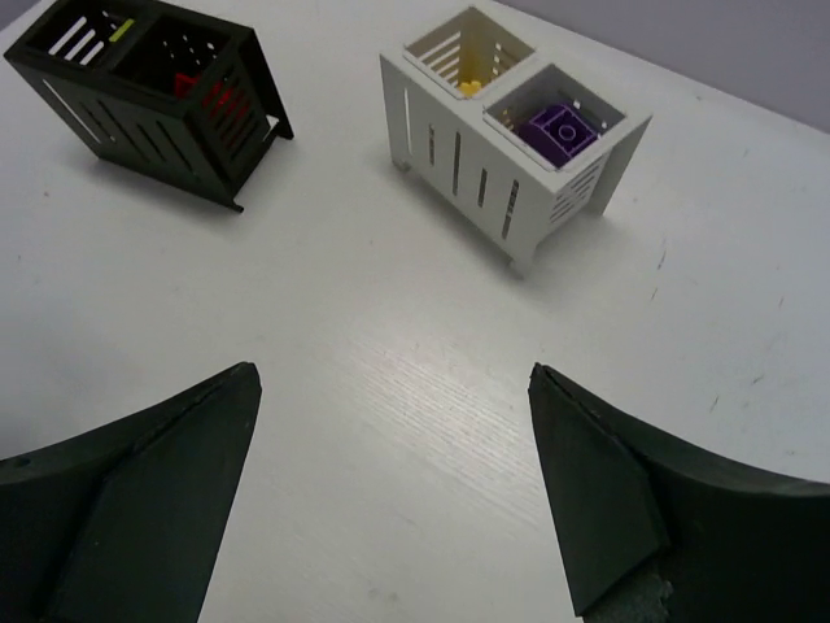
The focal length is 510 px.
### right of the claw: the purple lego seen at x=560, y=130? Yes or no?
yes

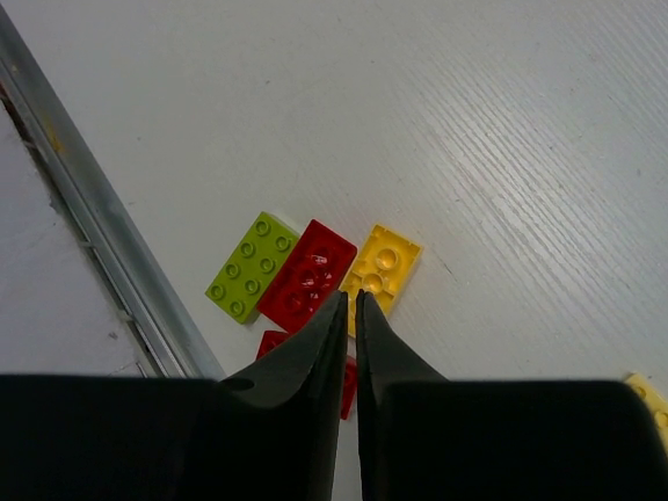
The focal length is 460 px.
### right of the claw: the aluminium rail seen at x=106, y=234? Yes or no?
no

